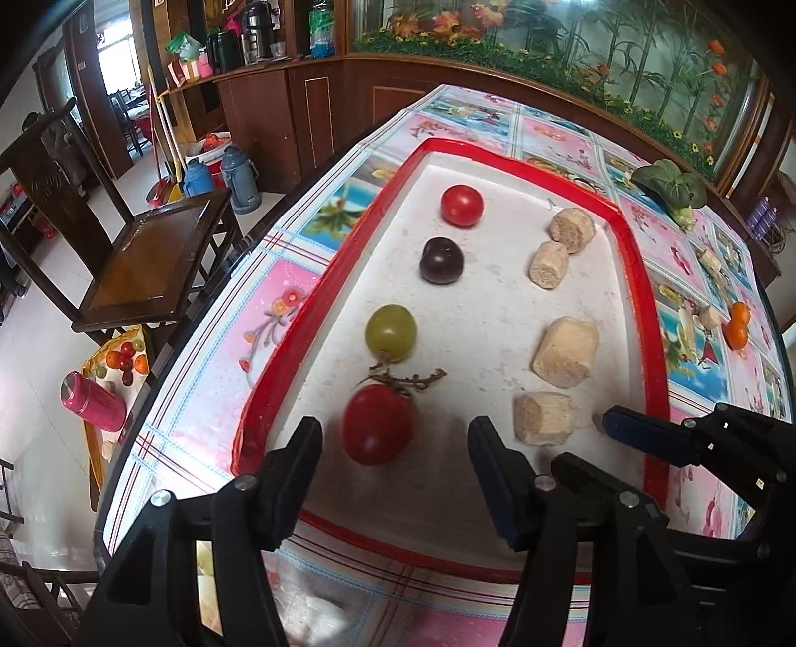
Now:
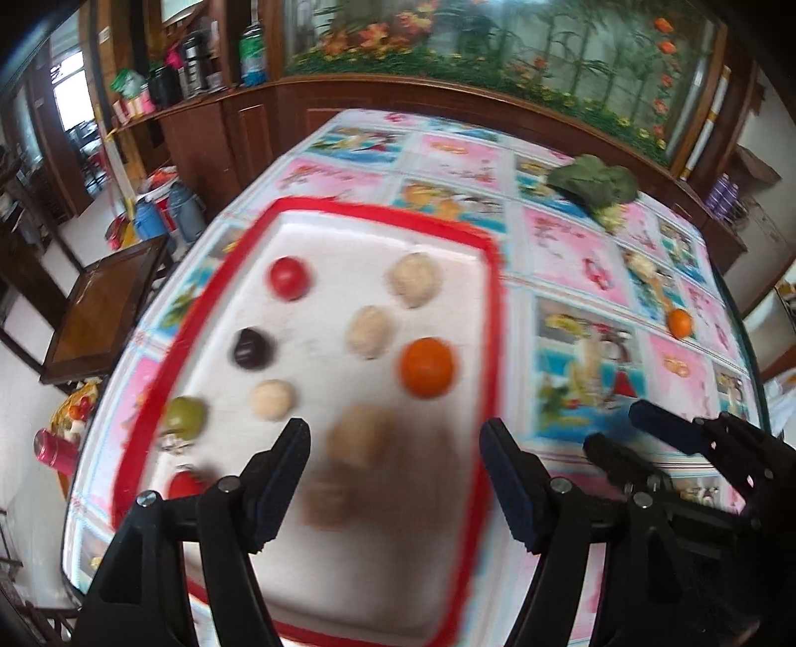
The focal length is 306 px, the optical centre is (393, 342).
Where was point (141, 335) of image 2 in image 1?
[275, 239]
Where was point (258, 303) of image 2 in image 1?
[425, 225]
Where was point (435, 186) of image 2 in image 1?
[549, 162]
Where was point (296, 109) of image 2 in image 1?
[362, 85]
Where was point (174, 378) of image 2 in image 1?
[343, 282]
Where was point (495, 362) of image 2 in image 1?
[647, 304]
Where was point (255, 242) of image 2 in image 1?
[412, 171]
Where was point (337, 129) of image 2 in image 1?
[443, 99]
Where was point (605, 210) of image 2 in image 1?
[681, 210]
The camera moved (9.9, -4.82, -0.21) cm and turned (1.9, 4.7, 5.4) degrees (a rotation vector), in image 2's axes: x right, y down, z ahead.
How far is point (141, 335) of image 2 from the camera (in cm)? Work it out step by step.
Match in image 1: (275, 239)
Lens distortion: too large to triangulate
Estimated depth ≈ 17.8 cm
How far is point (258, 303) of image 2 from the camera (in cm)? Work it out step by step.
Match in image 1: (425, 225)
Lens distortion: too large to triangulate
Estimated depth ≈ 21.2 cm
